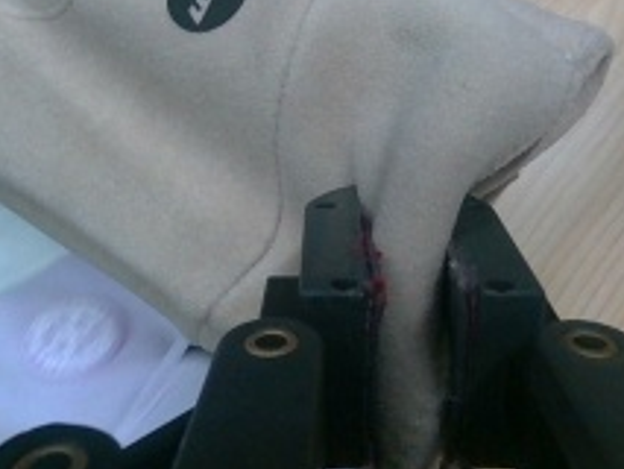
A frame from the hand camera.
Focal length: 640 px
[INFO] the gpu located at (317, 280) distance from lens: No gpu visible.
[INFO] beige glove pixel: (156, 118)
